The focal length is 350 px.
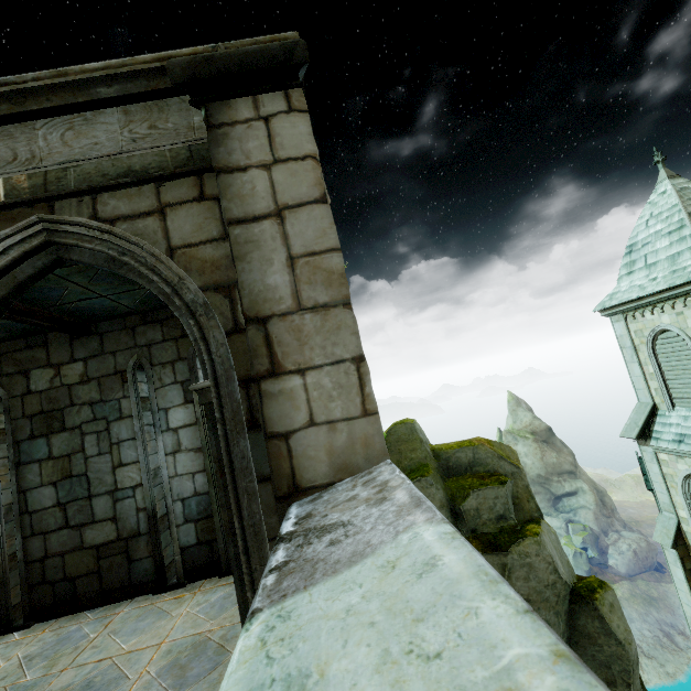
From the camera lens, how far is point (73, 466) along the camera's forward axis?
214 inches

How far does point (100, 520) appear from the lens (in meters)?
5.35

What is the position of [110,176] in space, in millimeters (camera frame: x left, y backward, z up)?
(1762, -2626, 1264)

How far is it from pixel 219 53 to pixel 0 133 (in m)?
2.12

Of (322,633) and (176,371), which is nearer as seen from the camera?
(322,633)

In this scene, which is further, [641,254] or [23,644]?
[641,254]

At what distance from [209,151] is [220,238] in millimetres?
582

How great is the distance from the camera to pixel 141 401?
569 centimetres

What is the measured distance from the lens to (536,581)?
163 inches

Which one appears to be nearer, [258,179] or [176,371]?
[258,179]

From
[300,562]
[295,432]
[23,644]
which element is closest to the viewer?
[300,562]

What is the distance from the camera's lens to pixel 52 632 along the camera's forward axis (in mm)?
4773

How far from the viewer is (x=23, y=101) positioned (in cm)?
283

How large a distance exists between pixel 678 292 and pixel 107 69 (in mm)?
18938

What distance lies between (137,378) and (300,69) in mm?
5122

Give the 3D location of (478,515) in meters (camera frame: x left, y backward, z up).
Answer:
(-1.74, -4.63, -2.22)

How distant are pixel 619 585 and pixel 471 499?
68613 mm

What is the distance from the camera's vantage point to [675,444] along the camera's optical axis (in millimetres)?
15015

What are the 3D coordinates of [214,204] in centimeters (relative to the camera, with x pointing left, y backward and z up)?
(102, -272, 109)

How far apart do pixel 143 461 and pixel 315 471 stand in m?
4.62

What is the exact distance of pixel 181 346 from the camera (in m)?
5.79

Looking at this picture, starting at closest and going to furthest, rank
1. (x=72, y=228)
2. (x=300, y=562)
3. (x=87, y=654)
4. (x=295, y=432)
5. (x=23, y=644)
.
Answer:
1. (x=300, y=562)
2. (x=295, y=432)
3. (x=72, y=228)
4. (x=87, y=654)
5. (x=23, y=644)

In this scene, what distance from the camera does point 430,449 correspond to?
5.41 meters
